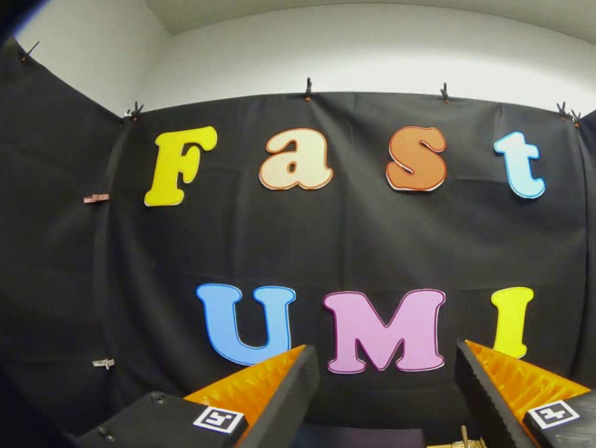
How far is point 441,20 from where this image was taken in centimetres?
108.2

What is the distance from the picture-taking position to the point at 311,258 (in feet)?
2.893

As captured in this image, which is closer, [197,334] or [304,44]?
[197,334]

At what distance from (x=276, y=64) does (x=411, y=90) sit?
0.616m

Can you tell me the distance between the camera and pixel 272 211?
3.068 ft

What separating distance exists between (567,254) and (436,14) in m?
1.531

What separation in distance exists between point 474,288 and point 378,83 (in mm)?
943

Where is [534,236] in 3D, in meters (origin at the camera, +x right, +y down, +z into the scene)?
(0.769, 0.052, 0.753)

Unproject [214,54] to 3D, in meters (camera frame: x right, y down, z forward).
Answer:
(-0.518, -0.978, 1.276)

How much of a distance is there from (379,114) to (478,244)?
0.602m

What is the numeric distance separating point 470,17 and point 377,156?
125.3 centimetres

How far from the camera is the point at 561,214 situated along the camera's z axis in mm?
743

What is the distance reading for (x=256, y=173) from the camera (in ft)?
3.186

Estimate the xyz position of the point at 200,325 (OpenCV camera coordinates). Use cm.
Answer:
(-35.3, 37.8, 91.6)

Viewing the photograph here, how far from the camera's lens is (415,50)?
1.051m

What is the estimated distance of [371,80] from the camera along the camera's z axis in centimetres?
103.4

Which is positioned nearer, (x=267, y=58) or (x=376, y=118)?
(x=376, y=118)

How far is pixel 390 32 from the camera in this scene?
3.638ft

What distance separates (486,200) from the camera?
80.8 centimetres

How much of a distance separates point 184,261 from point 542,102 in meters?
1.612

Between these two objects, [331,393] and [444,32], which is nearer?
[331,393]
